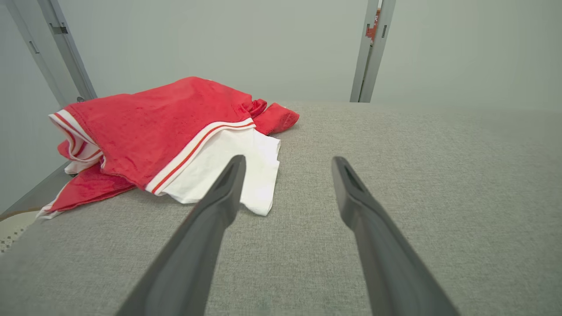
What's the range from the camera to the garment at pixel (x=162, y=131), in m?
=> In camera coordinates, the garment at pixel (x=162, y=131) has a depth of 0.246 metres.
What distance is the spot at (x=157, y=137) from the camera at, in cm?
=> The camera sees the spot at (x=157, y=137) at a depth of 24.2 centimetres.
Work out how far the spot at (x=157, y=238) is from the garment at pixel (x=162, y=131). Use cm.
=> Between the spot at (x=157, y=238) and the garment at pixel (x=162, y=131), the distance is 11.7 centimetres.
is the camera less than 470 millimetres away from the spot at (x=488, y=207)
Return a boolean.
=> True
